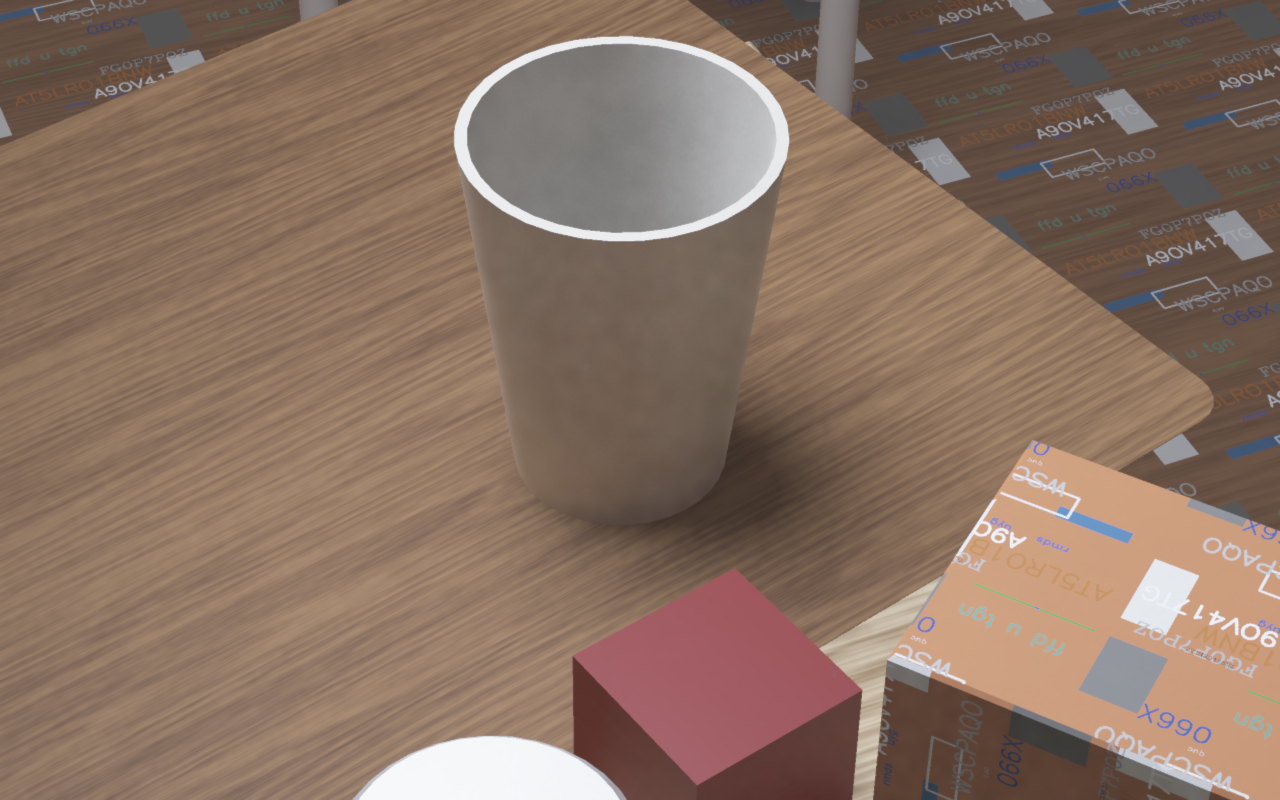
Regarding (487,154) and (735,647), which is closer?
(735,647)

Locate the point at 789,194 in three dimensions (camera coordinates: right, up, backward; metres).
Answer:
(0.044, 0.061, -0.838)

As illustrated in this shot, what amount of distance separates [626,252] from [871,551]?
0.121 metres

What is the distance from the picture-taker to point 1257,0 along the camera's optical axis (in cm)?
249.2

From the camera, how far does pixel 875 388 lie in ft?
2.545

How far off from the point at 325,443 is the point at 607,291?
4.88 inches

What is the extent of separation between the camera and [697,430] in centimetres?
71.7

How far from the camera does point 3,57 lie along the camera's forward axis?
2414 mm

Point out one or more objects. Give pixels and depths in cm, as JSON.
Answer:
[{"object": "cup", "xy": [620, 308], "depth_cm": 67.3}]

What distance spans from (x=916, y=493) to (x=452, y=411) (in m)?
0.128

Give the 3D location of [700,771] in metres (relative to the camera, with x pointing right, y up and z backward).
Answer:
(0.013, -0.081, -0.615)

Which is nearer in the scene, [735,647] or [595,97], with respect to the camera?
[735,647]

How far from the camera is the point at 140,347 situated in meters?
0.786

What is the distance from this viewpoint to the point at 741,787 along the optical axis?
0.625 m

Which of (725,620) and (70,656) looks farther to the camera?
(70,656)

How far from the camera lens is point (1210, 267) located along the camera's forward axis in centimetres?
222.3

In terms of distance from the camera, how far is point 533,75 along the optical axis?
70.9cm

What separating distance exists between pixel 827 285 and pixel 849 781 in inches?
7.73
